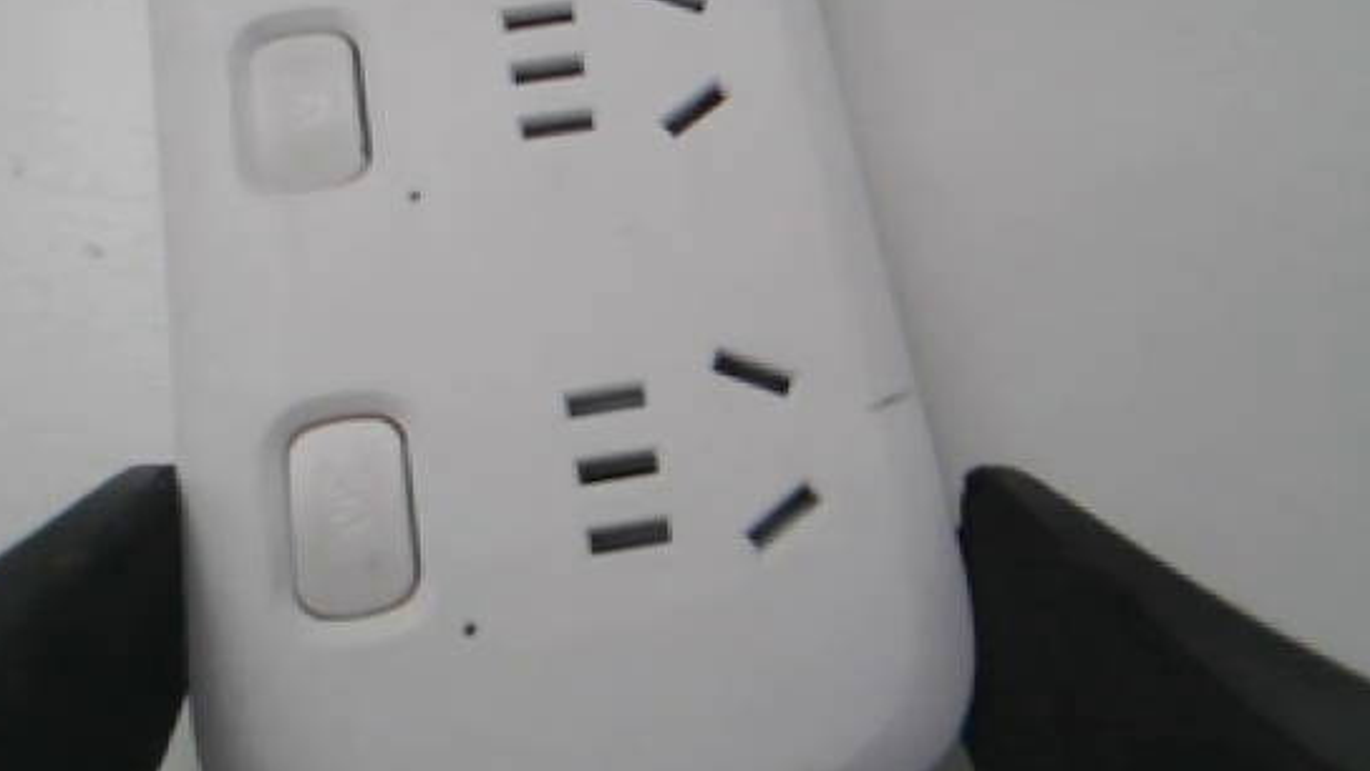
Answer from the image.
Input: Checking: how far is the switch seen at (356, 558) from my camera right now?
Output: Somewhere near 10.8 cm.
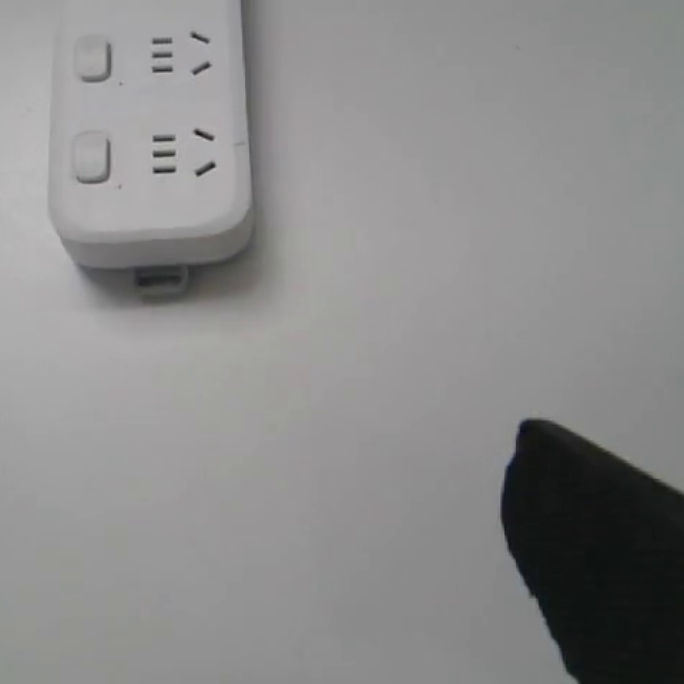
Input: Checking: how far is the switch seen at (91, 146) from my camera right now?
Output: Somewhere near 24.4 cm.
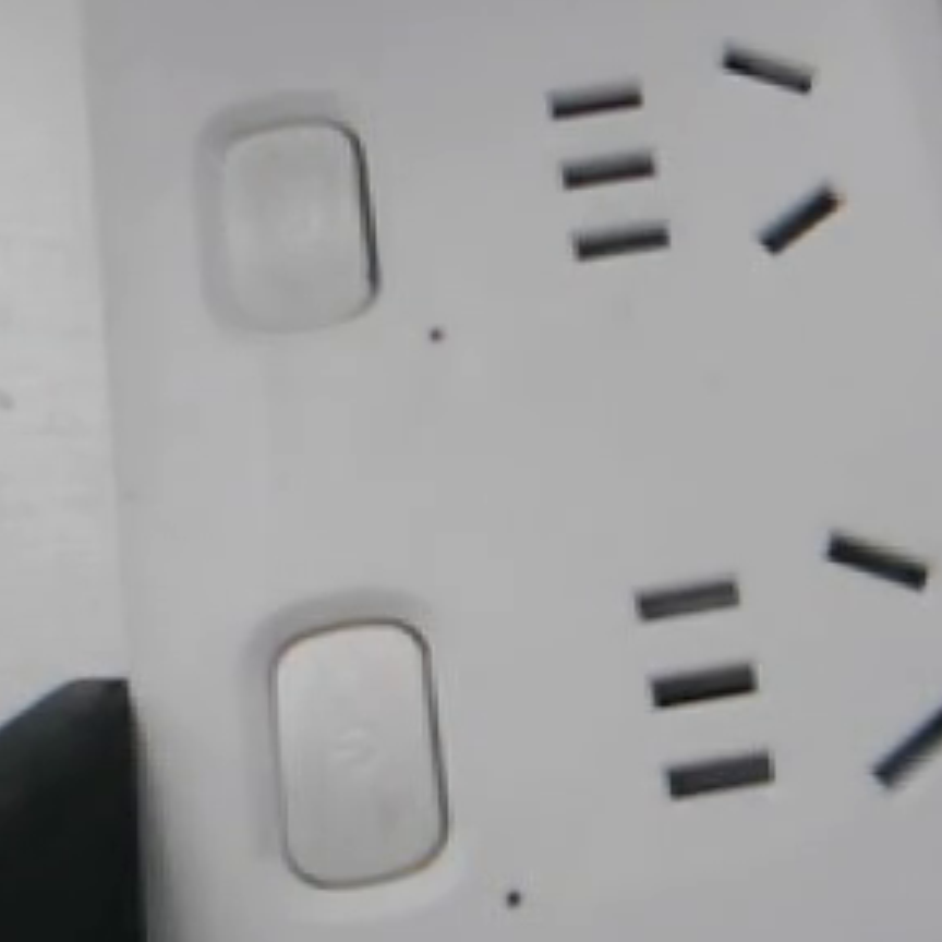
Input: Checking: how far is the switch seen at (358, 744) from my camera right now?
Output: Somewhere near 10.8 cm.
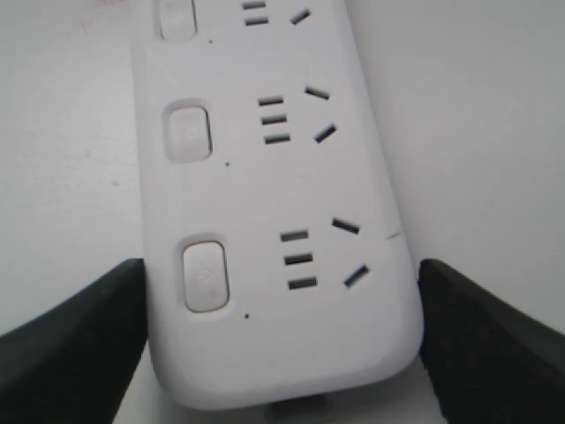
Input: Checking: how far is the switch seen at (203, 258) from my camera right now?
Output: Somewhere near 11.1 cm.
